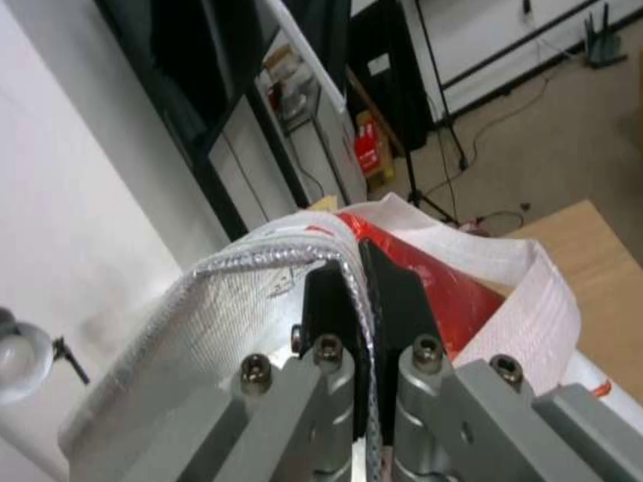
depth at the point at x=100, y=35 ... 82.4cm
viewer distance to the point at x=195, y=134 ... 72.2cm
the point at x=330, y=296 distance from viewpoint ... 11.1cm
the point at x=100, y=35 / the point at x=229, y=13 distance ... 32.7cm
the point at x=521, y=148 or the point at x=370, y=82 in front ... the point at x=521, y=148
